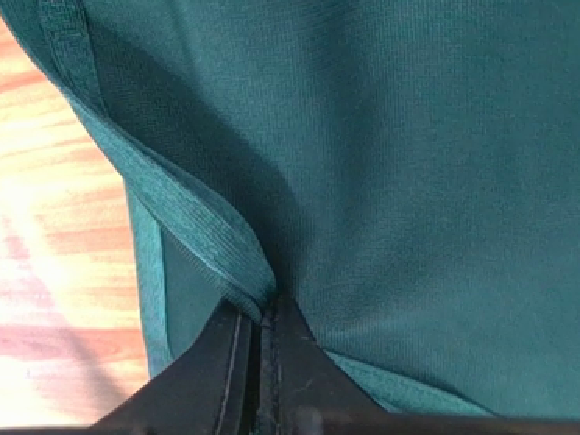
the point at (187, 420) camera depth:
3.0 in
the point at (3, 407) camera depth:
10.4 in
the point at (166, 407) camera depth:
3.2 in
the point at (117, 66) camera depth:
6.4 in
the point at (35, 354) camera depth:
9.3 in
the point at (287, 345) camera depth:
4.2 in
